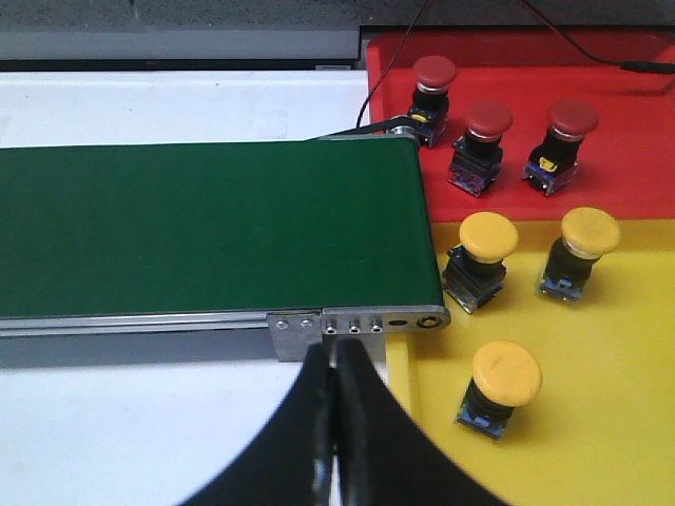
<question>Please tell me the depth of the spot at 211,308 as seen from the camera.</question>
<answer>0.319 metres from the camera.</answer>
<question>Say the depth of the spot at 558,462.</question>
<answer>Maybe 0.327 metres.</answer>
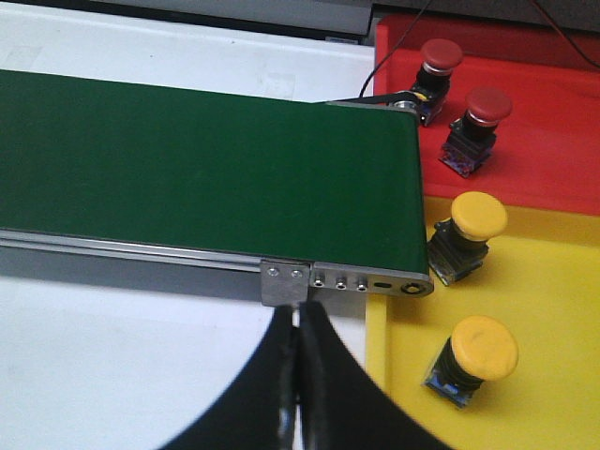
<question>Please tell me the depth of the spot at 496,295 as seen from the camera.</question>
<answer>0.365 metres from the camera.</answer>
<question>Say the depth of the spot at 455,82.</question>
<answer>Maybe 0.512 metres.</answer>
